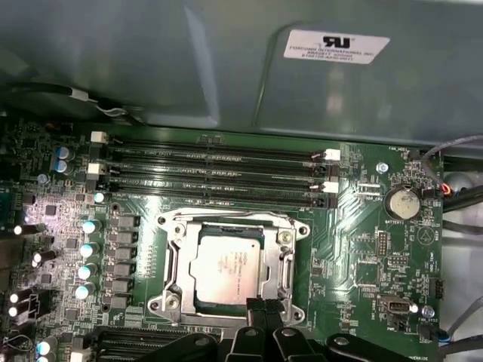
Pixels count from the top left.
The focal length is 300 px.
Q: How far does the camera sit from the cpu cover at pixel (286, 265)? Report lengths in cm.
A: around 19 centimetres
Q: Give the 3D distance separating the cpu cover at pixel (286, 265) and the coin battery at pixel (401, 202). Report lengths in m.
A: around 0.09 metres
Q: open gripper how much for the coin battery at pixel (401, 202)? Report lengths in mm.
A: around 24 millimetres
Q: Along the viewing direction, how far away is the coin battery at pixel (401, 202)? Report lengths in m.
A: around 0.20 metres
